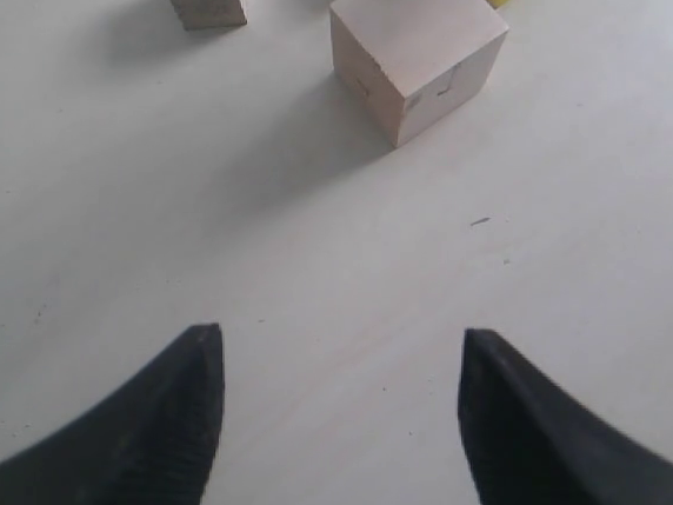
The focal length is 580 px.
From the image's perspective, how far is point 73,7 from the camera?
1.483ft

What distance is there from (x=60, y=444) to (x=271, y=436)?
316mm

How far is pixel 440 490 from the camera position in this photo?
36.7cm

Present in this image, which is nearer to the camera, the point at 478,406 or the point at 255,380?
the point at 478,406

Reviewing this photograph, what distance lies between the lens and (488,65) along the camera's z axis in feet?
1.25

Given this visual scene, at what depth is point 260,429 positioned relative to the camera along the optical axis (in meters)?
0.38

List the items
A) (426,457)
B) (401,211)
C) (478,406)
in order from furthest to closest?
(401,211), (426,457), (478,406)

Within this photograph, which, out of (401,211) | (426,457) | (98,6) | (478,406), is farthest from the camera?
(98,6)

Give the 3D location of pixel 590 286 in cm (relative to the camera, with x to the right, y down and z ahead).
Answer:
(16.9, 2.2, 38.9)

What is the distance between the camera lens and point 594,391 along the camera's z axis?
37.5 cm

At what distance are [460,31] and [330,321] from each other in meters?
0.20

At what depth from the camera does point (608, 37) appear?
1.401 feet

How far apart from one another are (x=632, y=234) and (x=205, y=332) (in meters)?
0.36

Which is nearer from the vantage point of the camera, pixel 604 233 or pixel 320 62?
pixel 604 233

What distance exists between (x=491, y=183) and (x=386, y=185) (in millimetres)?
74

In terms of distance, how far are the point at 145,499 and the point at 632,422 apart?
366 mm

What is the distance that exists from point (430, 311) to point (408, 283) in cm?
2.3

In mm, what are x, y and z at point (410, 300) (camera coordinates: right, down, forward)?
(49, 32, 392)

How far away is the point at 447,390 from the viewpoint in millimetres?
379

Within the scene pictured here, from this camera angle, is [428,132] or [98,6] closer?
[428,132]

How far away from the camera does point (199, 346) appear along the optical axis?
10.4 cm

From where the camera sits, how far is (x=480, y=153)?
41.2 centimetres

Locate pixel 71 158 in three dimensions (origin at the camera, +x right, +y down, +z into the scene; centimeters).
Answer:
(-19.4, -6.9, 42.4)
